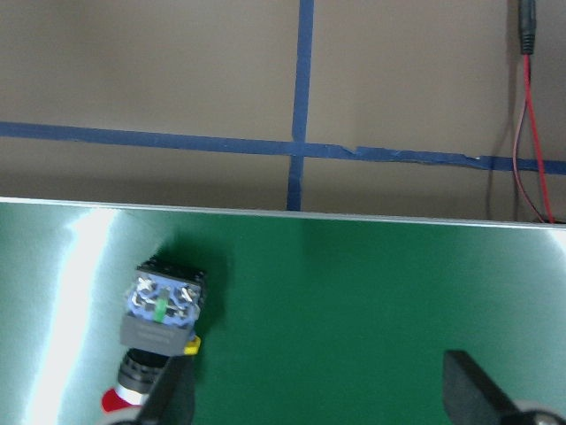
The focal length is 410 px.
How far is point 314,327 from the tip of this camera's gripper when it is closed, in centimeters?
6.8

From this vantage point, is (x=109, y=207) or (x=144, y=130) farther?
(x=144, y=130)

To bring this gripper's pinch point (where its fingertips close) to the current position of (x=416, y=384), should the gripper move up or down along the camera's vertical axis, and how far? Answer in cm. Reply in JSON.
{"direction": "down", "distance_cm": 3.9}

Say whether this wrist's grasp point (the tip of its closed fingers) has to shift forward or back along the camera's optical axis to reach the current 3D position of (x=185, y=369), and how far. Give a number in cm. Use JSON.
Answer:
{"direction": "back", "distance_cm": 2.6}

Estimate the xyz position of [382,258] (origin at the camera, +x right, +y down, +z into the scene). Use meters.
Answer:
(0.054, 0.024, 0.227)

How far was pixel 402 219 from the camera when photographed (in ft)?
0.743

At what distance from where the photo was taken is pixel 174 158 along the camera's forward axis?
0.286 m

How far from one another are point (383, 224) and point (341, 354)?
7.6 cm

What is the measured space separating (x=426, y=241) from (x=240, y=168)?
13.4cm

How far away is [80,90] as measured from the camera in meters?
0.280

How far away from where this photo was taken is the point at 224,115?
28.4cm

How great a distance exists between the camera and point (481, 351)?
23.3 centimetres

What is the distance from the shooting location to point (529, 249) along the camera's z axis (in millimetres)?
229

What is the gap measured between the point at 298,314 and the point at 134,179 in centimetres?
15.0

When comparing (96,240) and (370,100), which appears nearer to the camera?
(96,240)

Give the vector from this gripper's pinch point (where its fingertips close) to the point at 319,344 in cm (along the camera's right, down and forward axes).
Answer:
(0.8, 1.5, 6.9)

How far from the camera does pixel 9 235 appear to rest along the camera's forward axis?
0.717 ft

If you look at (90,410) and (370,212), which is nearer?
(90,410)

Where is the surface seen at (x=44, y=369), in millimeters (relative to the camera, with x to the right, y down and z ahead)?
(-132, 86, 225)

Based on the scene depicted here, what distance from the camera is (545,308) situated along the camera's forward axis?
9.17 inches

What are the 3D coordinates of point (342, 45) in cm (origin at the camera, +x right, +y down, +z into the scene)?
(4.0, -11.6, 28.2)

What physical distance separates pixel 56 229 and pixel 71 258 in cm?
1.8

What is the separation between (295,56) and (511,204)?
0.187m

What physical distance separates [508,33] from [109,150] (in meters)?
0.289

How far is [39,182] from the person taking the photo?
11.22 inches
